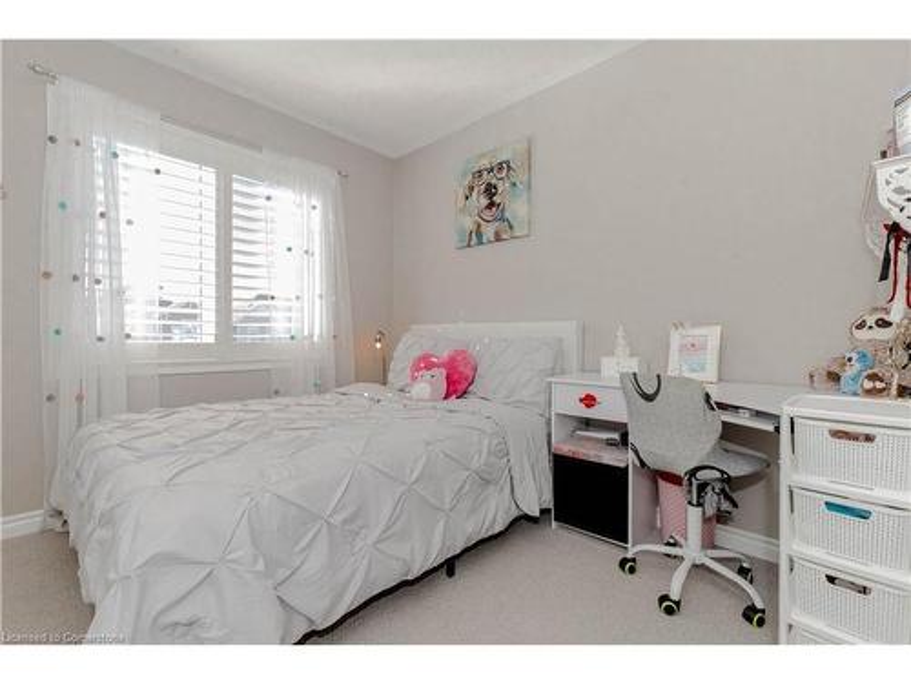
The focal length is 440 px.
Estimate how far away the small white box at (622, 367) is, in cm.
239.5
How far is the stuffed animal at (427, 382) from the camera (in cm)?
267.7
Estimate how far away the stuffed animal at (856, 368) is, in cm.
162.0
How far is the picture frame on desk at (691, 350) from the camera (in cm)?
218.9
